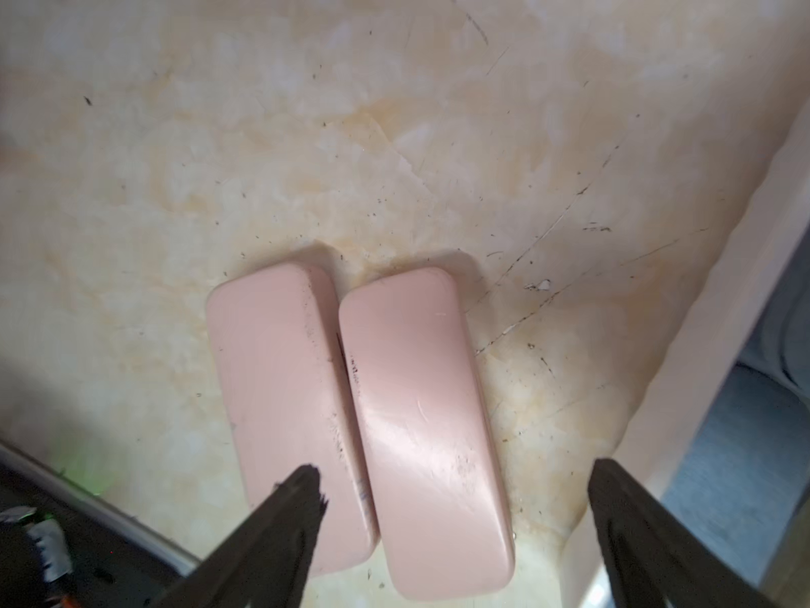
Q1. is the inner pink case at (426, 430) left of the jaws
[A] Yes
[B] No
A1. [A] Yes

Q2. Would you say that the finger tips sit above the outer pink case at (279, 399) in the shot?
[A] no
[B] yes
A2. [A] no

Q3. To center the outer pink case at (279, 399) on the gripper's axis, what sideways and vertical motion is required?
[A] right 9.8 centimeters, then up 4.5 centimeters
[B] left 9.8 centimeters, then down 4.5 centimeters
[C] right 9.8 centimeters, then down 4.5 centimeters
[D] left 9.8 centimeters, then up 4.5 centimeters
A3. [B] left 9.8 centimeters, then down 4.5 centimeters

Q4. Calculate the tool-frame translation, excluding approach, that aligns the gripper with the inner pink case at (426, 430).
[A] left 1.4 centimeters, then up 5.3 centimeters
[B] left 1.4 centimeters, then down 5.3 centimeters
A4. [B] left 1.4 centimeters, then down 5.3 centimeters

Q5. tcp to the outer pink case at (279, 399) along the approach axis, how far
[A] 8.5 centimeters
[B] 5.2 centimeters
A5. [A] 8.5 centimeters

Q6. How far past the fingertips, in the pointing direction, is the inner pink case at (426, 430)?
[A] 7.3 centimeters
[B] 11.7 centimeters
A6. [A] 7.3 centimeters

